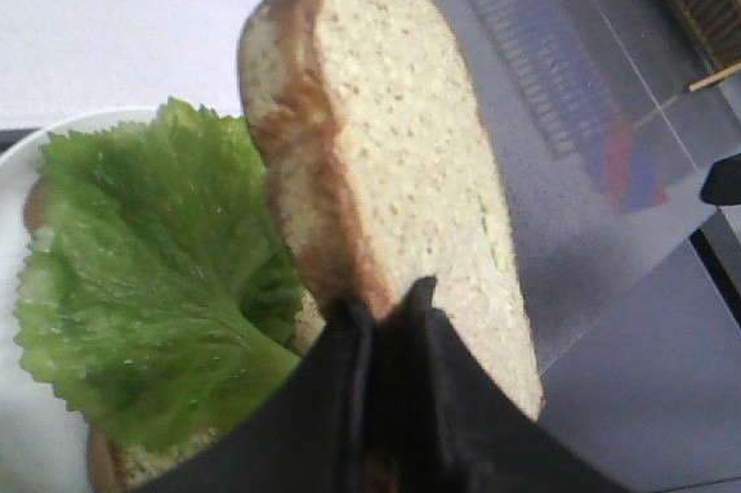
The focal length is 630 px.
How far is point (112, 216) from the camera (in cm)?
21.7
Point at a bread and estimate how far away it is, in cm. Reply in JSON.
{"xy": [384, 191], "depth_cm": 12.3}
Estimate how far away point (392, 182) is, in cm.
12.7
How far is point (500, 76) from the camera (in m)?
0.61
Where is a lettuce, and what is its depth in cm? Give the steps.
Pixel: (157, 305)
Endpoints: (101, 131), (193, 433)
Span in the image = √((193 − 101)² + (433 − 131)²) = 316 px
Real span ≈ 11.1 cm
Depth = focal length × real span ÷ span in the image = 630 × 11.1 ÷ 316 = 22.1 cm
